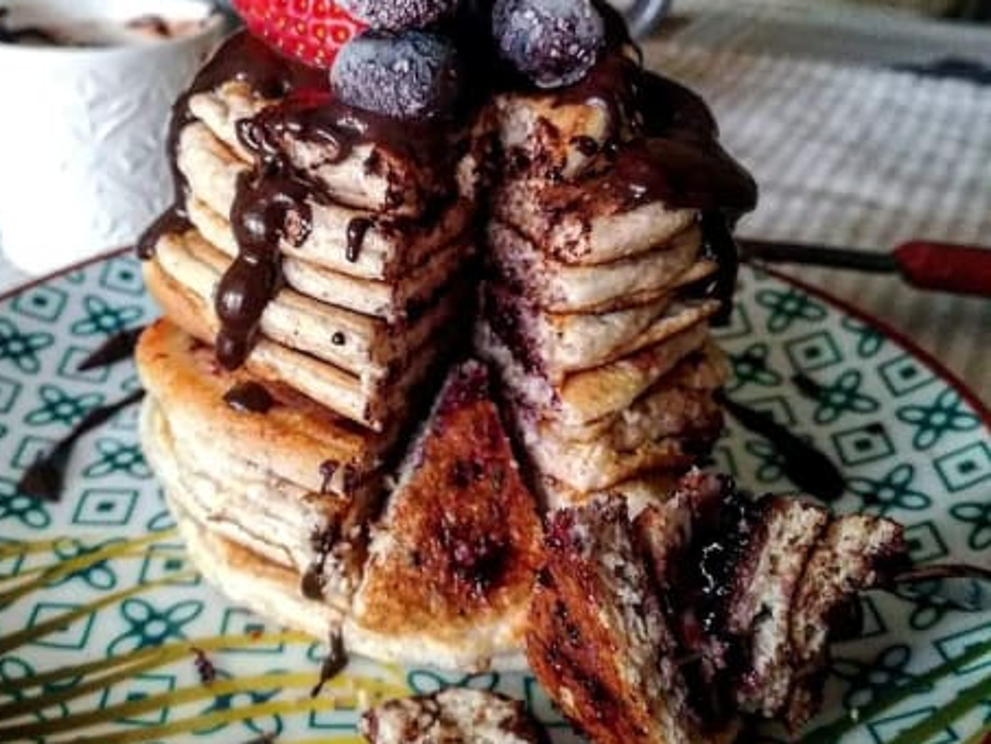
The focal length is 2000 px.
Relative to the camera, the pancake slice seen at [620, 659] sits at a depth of 24 cm.
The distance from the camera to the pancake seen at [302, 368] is 27 cm.
